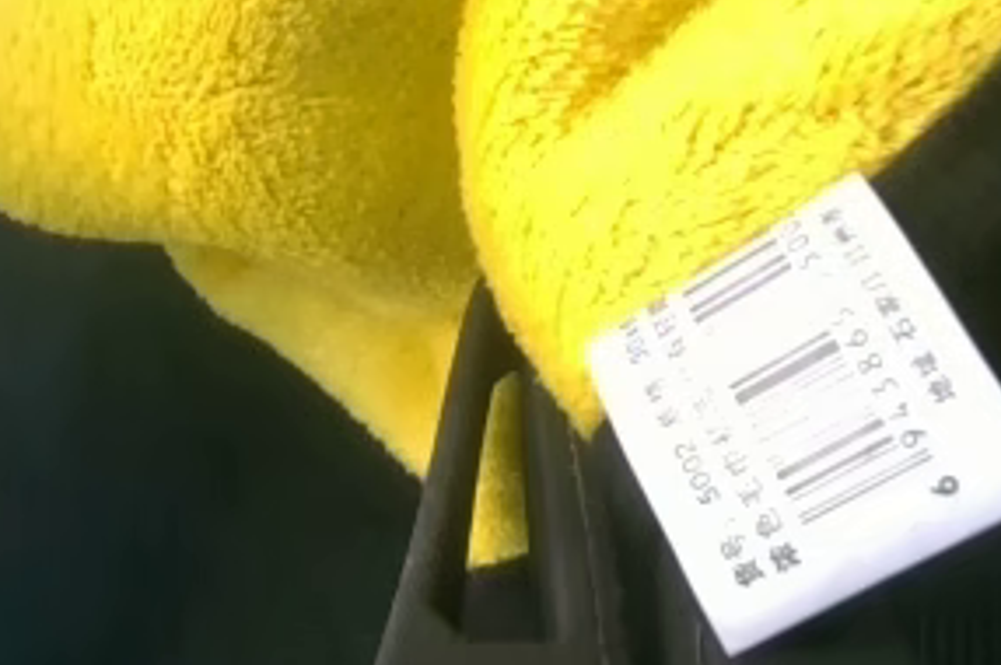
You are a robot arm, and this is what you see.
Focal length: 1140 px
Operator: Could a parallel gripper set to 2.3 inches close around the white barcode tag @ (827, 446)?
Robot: yes
